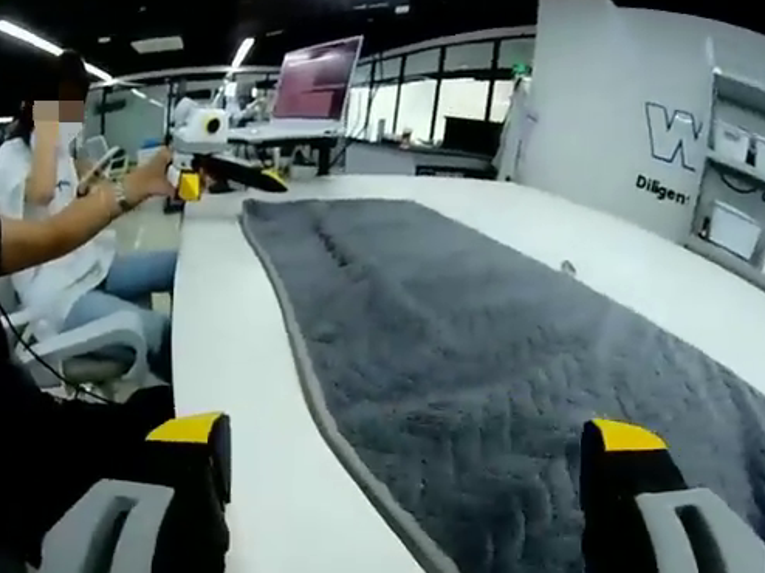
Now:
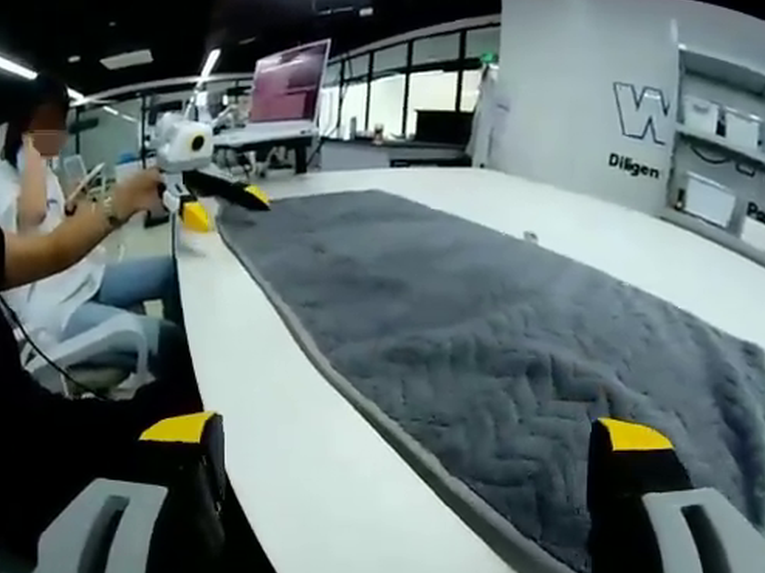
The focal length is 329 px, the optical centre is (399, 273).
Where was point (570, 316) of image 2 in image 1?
[613, 372]
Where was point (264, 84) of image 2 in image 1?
[290, 78]
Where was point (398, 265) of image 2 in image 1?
[423, 296]
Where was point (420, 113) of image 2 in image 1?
[449, 120]
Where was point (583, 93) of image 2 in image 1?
[614, 111]
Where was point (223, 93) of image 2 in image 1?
[253, 86]
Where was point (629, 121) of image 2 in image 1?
[659, 143]
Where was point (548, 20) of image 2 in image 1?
[584, 35]
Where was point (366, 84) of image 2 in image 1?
[396, 87]
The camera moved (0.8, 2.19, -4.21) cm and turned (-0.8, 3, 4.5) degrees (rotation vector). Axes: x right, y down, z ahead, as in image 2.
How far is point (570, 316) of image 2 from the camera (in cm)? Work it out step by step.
Same point in image 1: (613, 372)
Lens distortion: too large to triangulate
Estimated depth: about 24.4 cm
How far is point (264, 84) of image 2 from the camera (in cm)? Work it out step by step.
Same point in image 1: (290, 78)
Lens distortion: too large to triangulate
Estimated depth: about 80.2 cm
